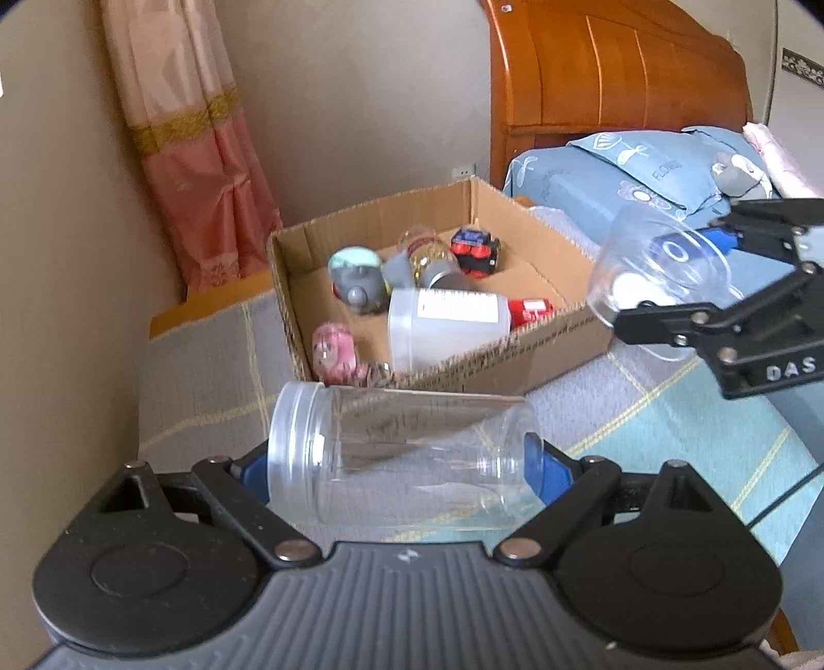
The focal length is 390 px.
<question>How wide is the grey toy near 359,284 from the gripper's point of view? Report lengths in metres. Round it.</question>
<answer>around 0.04 m</answer>
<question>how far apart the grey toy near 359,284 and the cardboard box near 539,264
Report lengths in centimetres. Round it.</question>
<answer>around 18 cm</answer>
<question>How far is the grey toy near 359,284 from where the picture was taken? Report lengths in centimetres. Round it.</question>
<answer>around 32 cm</answer>
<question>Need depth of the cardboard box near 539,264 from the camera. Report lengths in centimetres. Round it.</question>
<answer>around 36 cm</answer>
